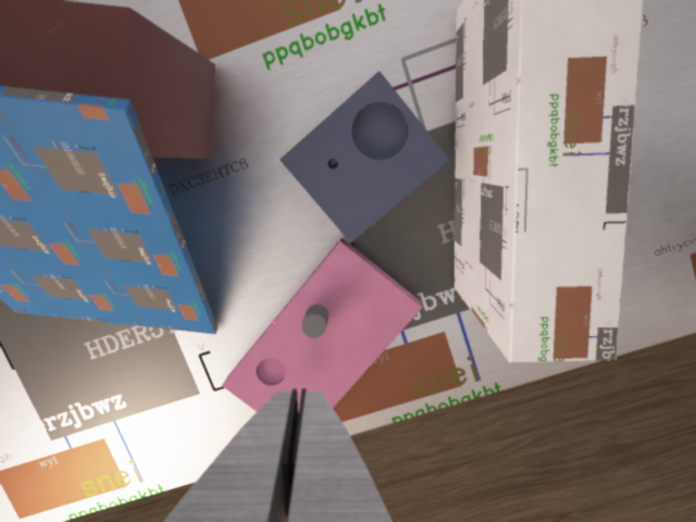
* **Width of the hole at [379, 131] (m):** 0.038
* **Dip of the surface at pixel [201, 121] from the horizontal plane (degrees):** 90
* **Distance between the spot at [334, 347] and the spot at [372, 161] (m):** 0.140
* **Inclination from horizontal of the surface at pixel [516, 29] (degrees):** 88
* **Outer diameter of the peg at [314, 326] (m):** 0.018
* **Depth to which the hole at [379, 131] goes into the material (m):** 0.008
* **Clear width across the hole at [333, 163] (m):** 0.007
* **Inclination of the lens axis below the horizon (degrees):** 78
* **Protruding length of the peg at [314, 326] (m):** 0.024
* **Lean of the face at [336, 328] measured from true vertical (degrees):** 90
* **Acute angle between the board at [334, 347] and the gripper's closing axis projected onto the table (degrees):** 51
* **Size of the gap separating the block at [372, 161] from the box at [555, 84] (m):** 0.008
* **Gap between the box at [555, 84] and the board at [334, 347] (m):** 0.028
